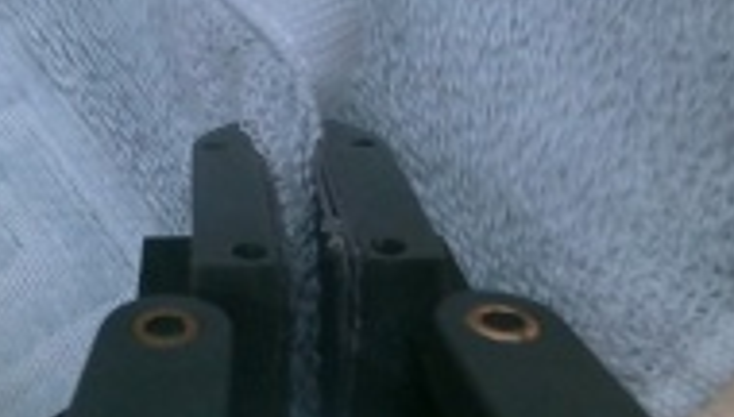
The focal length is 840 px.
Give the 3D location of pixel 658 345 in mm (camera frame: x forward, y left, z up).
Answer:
(103, -32, -15)

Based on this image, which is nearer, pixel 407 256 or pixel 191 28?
pixel 407 256

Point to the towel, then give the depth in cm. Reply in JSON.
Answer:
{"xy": [299, 67], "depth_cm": 10.6}

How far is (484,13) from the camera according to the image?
127mm

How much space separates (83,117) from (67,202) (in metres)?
0.016

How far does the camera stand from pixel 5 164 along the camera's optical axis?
115mm

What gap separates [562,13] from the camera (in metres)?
0.126

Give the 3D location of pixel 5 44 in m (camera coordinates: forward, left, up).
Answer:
(0.128, 0.059, 0.027)

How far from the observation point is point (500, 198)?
0.366 feet

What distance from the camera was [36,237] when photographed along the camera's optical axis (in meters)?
0.107

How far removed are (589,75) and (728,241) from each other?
2.8 centimetres

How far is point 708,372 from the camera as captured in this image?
0.338 ft

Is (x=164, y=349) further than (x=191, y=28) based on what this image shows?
No

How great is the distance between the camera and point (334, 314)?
0.284 ft

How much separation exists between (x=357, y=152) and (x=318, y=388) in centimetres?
2.6

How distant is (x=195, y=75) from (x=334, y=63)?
20 millimetres

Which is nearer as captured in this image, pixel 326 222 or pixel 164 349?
pixel 164 349

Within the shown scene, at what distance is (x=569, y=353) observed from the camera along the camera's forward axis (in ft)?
0.226
